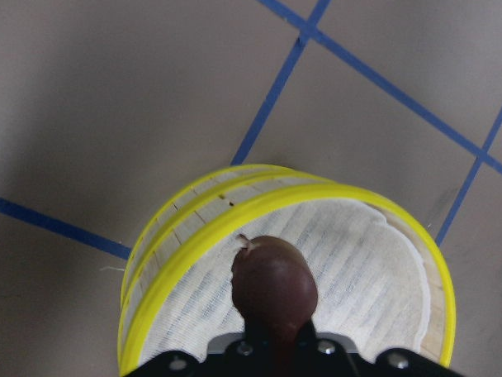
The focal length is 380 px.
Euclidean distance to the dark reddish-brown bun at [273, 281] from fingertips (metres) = 0.042
